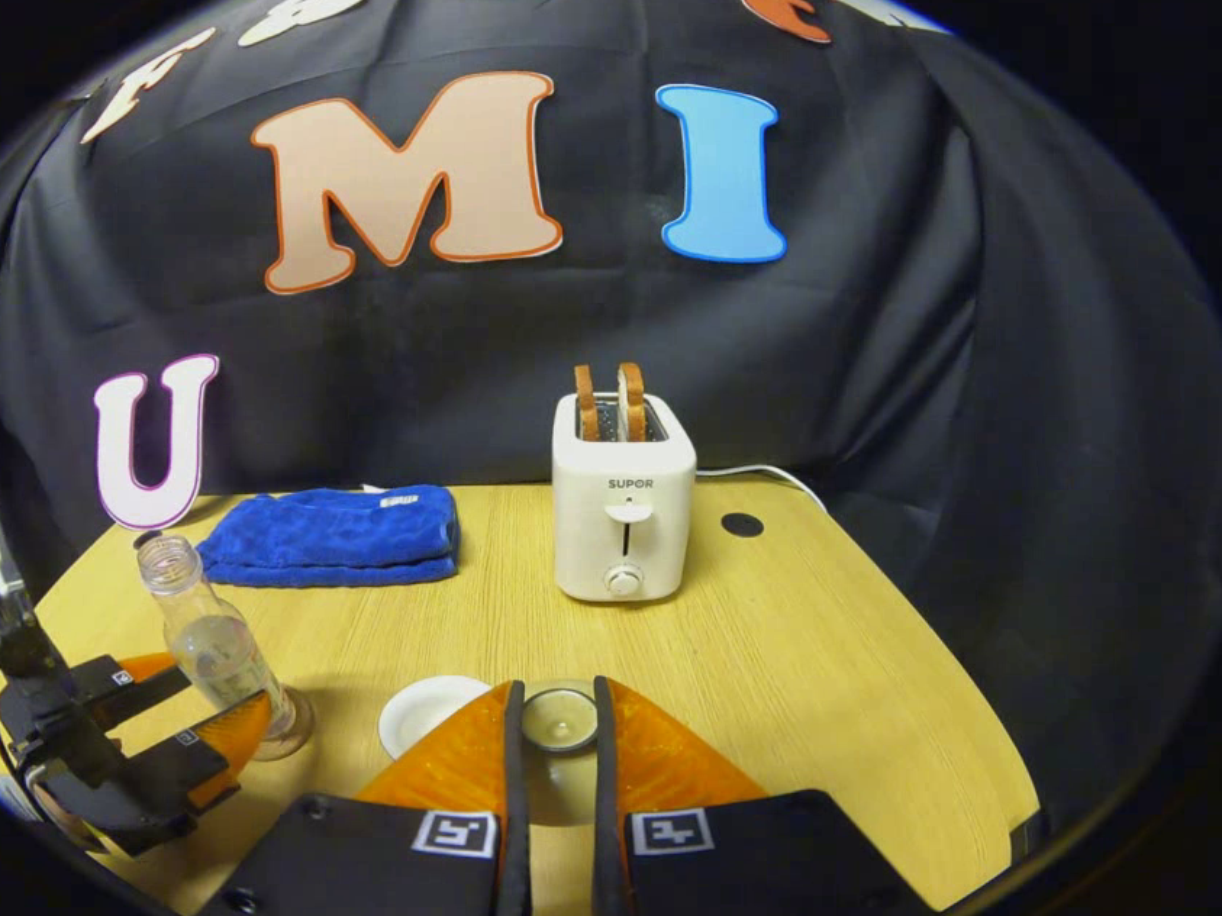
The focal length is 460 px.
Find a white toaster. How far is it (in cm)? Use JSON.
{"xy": [619, 480], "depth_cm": 36.4}
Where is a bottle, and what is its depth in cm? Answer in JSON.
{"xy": [213, 647], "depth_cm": 19.3}
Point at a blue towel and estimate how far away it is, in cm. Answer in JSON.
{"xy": [316, 538], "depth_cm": 49.4}
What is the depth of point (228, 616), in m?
0.210
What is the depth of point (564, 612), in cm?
42.8
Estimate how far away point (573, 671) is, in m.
0.359
